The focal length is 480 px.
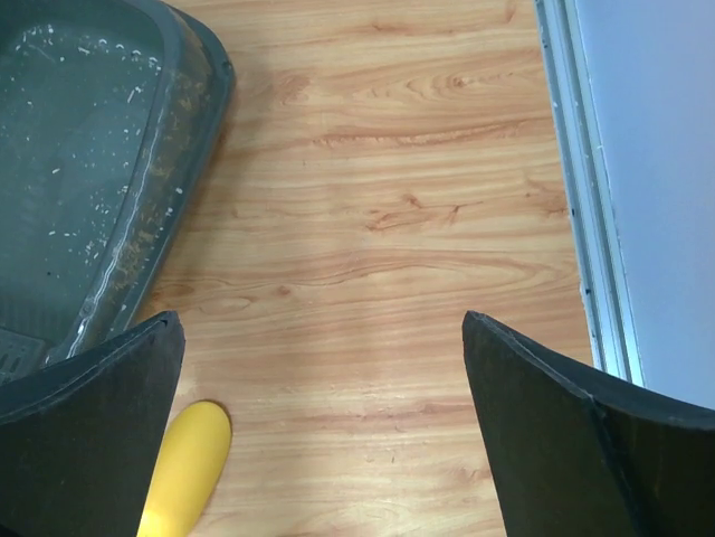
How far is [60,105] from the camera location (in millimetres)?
429

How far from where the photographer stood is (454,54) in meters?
0.47

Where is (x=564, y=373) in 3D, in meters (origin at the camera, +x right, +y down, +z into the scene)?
(0.040, 0.020, 0.097)

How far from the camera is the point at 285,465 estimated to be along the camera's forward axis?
39.8cm

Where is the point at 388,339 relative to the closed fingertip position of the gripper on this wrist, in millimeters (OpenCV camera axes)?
(43, 44, 271)

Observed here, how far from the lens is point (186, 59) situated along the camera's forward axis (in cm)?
33.0

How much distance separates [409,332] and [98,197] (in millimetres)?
304

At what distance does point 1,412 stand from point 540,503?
0.10m

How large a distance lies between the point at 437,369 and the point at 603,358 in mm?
148

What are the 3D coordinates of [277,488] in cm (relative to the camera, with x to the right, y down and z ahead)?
(-6.7, 18.3, 39.5)

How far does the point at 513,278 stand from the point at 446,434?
0.15 m

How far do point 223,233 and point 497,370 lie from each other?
34.5cm

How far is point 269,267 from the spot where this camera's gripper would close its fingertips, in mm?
281

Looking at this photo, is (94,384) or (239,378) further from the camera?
(239,378)

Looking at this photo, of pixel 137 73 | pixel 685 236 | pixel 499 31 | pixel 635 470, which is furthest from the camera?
pixel 499 31

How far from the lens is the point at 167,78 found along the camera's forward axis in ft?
1.06

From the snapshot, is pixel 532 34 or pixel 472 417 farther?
pixel 532 34

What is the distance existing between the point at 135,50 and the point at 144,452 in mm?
437

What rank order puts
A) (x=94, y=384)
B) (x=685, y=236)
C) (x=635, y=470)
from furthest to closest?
1. (x=685, y=236)
2. (x=94, y=384)
3. (x=635, y=470)

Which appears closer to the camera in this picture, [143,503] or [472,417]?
[143,503]

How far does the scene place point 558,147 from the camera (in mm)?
459

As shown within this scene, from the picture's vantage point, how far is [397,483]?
15.84 inches

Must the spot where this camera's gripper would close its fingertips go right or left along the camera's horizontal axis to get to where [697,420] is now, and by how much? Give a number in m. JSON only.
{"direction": "right", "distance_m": 0.064}

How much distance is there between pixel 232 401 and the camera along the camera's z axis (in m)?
0.40

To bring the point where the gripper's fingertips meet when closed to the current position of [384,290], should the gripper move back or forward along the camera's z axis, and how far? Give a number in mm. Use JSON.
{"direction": "forward", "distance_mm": 278}

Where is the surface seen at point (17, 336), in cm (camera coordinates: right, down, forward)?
(-24.9, 5.0, 33.2)

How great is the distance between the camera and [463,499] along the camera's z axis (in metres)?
0.40
